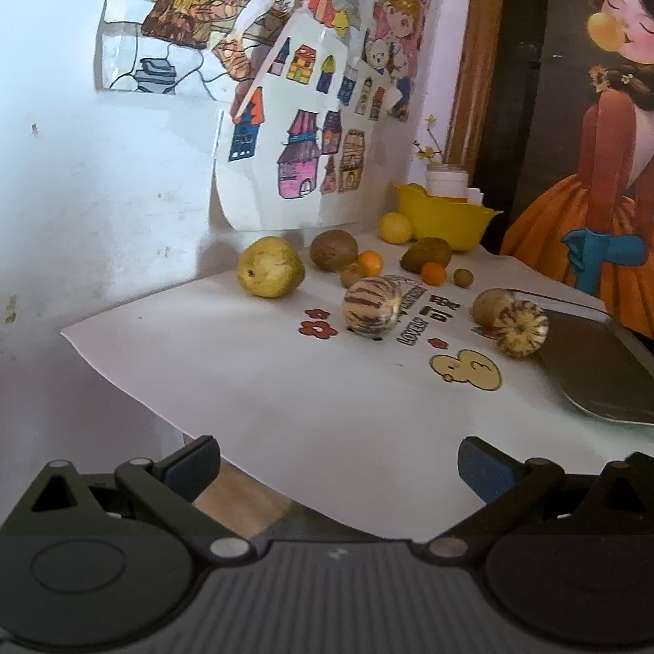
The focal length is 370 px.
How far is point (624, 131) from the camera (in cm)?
64.1
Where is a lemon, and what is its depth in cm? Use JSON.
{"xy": [395, 228], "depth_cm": 62.3}
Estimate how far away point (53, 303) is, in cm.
21.5
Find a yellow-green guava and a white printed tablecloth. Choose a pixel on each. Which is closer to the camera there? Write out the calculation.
Yellow-green guava: at (269, 267), depth ≈ 31.0 cm
White printed tablecloth: at (285, 393), depth ≈ 22.5 cm
Compare the depths: 22.5 < 31.0
Closer to the camera: white printed tablecloth
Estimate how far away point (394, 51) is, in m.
0.496
